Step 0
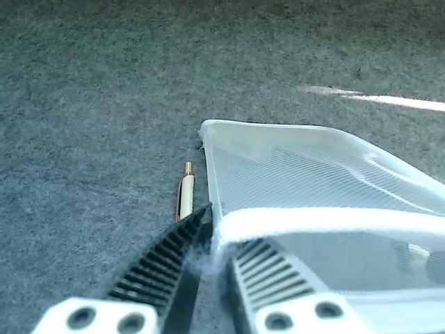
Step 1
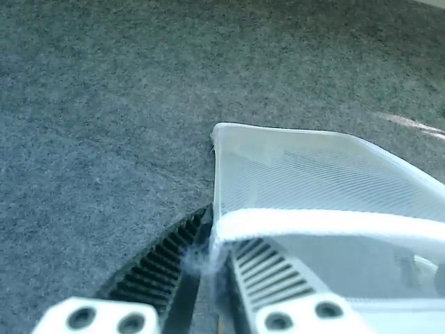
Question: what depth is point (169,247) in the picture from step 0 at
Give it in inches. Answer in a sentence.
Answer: The range from the camera to point (169,247) in the picture from step 0 is 4.2 inches.

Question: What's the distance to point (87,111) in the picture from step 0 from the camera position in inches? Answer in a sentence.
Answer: Point (87,111) in the picture from step 0 is at a depth of 11.8 inches.

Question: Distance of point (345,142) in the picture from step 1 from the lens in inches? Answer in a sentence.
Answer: The camera is separated from point (345,142) in the picture from step 1 by 11.1 inches.

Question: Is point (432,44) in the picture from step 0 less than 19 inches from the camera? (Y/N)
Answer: Y.

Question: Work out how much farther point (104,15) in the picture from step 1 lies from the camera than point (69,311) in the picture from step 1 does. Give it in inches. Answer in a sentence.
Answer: Relative to point (69,311) in the picture from step 1, point (104,15) in the picture from step 1 is further back by 10.4 inches.

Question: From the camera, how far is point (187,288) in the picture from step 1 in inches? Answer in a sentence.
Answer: The estimated depth of point (187,288) in the picture from step 1 from the camera is 3.8 inches.

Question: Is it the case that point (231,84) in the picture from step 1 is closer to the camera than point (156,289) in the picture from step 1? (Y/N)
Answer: N.

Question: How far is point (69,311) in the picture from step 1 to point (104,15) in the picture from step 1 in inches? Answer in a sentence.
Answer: Measured point to point, point (69,311) in the picture from step 1 and point (104,15) in the picture from step 1 are 13.4 inches apart.

